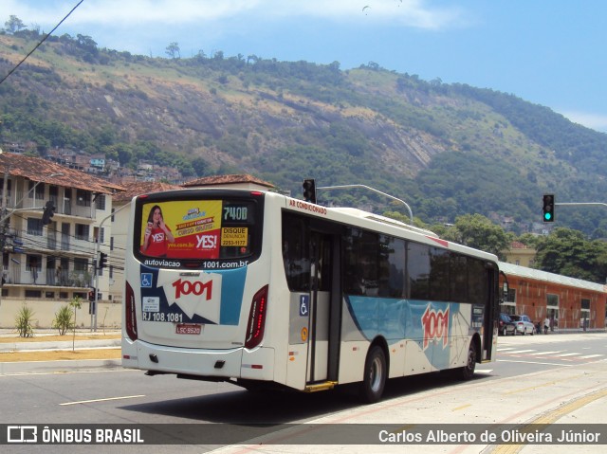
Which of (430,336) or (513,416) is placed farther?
(430,336)

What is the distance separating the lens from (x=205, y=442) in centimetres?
1045

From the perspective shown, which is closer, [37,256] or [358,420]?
[358,420]

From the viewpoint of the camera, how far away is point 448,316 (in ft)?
62.0

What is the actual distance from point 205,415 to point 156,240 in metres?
2.81

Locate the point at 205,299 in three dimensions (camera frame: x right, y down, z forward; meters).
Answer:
(-1.43, 1.06, 12.05)

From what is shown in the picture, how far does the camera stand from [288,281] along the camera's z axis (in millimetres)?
12250

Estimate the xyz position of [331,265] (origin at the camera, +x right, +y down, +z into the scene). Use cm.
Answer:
(46, 64, 1366)

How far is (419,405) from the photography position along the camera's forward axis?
48.0 ft

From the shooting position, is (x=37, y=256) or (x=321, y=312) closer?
(x=321, y=312)

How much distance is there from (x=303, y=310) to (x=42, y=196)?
60.6 meters

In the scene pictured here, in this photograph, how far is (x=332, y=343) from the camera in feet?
44.2

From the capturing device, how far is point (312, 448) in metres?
9.97

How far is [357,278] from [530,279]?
68080mm

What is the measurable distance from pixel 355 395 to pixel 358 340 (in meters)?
1.66

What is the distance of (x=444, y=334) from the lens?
18.7 m

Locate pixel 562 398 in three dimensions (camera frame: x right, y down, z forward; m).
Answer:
(5.23, 3.46, 16.69)

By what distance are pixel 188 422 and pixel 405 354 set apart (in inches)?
228

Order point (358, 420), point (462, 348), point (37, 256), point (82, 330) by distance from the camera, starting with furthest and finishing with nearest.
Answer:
point (37, 256), point (82, 330), point (462, 348), point (358, 420)

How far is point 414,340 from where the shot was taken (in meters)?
16.9

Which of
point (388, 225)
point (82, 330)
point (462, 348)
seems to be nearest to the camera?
point (388, 225)

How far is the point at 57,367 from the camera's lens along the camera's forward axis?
2003cm

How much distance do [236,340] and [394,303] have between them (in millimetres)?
4863
